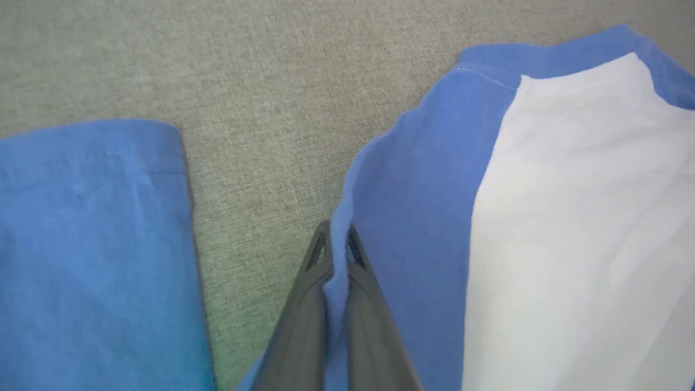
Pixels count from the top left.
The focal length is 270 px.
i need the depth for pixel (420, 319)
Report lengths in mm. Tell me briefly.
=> Measured from the camera, pixel (420, 319) is 109 mm away.
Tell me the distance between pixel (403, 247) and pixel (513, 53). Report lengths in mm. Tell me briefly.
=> The 3D distance between pixel (403, 247) and pixel (513, 53) comes to 139 mm.
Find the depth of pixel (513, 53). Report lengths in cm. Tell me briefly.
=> From where the picture was taken, pixel (513, 53) is about 16.0 cm away.
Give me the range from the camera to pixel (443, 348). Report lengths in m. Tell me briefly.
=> In camera coordinates, pixel (443, 348) has a depth of 0.108 m.
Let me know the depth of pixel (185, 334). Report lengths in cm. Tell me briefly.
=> Pixel (185, 334) lies at roughly 9.4 cm from the camera.
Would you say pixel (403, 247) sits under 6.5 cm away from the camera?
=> No.
